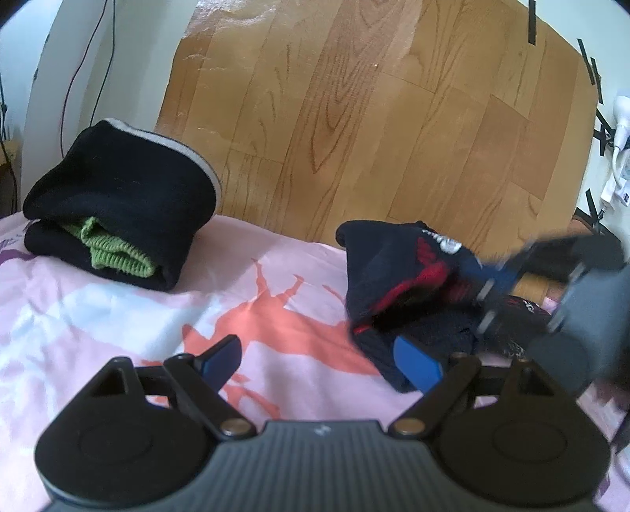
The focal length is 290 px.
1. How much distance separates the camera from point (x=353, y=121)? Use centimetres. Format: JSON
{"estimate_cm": 38.0}
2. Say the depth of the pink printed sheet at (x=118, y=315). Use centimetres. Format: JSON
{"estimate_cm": 17.5}
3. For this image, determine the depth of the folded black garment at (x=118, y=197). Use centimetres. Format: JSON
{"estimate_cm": 20.7}
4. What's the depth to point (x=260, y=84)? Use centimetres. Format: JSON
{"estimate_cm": 36.0}
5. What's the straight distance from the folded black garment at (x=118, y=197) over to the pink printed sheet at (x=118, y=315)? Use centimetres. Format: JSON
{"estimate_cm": 10.6}
